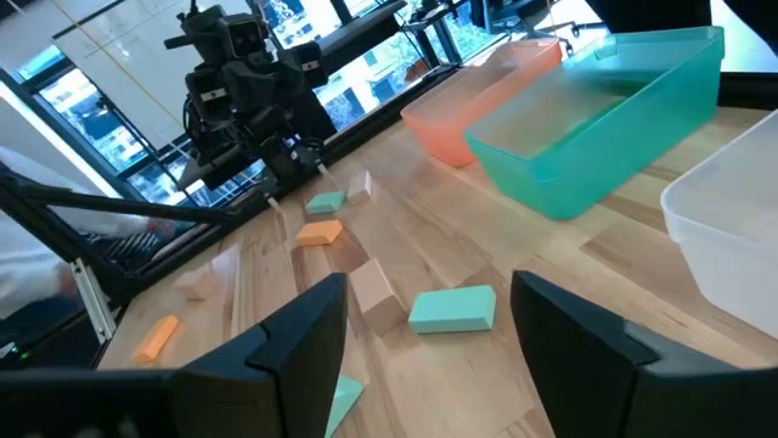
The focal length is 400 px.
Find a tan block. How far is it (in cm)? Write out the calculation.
Location: (384, 314)
Opposite edges: (360, 307), (391, 288)
Size in the image = sqrt((391 - 360)**2 + (307 - 288)**2) = 36 px
Real size ~ 3.0 cm
Depth = focal length * real size / size in the image = 400 * 3.0 / 36 = 33.3 cm
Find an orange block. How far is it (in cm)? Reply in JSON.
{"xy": [320, 232], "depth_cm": 50.3}
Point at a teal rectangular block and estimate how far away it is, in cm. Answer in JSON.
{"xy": [325, 202], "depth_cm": 58.0}
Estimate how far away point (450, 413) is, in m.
0.241
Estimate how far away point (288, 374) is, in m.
0.063
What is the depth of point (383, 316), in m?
0.316
